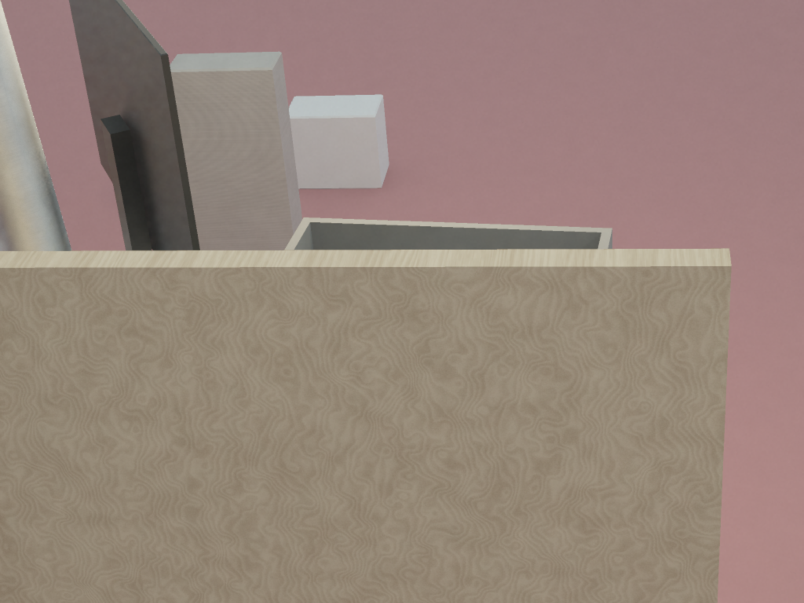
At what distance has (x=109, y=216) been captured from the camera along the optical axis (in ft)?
12.343

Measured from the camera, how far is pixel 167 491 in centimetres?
93.6

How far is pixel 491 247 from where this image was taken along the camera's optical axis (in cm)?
187.2

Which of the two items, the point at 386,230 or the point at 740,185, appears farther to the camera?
the point at 740,185

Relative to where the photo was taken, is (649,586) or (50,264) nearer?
(50,264)

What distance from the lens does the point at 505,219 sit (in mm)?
3581

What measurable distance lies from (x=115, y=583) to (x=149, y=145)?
32.59 inches

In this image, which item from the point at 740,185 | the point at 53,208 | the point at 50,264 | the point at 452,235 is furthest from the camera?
the point at 740,185

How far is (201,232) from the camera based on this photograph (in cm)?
315.4

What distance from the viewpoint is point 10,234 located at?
1562 millimetres

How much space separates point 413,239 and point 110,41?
1.474 ft

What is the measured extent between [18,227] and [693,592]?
2.965ft

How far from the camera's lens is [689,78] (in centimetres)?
425.7

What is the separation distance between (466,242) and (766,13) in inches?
121.99

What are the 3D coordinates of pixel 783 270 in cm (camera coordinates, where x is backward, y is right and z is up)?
(-326.8, 84.4, 6.9)

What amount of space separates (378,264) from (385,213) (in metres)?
2.829

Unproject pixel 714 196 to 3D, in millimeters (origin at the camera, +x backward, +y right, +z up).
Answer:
(-3601, 763, 256)

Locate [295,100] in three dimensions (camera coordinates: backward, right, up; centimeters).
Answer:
(-380.4, -27.4, 51.9)

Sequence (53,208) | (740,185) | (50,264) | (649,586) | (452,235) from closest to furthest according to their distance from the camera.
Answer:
(50,264), (649,586), (53,208), (452,235), (740,185)

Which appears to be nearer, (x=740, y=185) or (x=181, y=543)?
(x=181, y=543)

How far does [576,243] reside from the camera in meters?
1.842

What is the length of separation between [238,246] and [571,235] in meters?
1.436

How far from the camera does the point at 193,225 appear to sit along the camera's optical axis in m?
1.615
